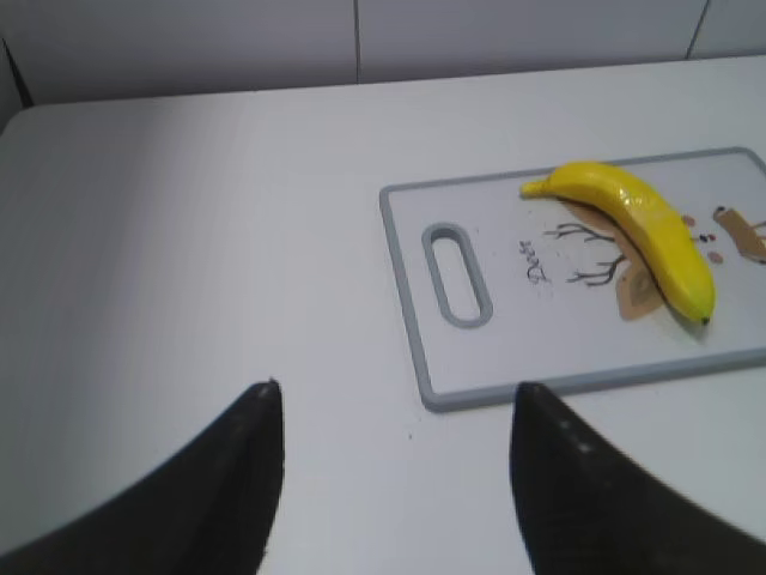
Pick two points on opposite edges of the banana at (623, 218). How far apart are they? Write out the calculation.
Physical span ≈ 16.3 cm
Edges: (557, 169), (713, 285)
Apparent span = √((713 − 557)² + (285 − 169)²) = 194 px
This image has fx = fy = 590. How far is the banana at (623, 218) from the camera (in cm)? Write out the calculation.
Distance from the camera = focal length × physical span / apparent span = 590 × 16.3 / 194 = 49.6 cm
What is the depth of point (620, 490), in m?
0.080
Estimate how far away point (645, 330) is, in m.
0.432
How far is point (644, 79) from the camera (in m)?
0.679
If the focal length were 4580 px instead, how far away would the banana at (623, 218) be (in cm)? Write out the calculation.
Distance from the camera = focal length × physical span / apparent span = 4580 × 16.3 / 194 = 384.8 cm
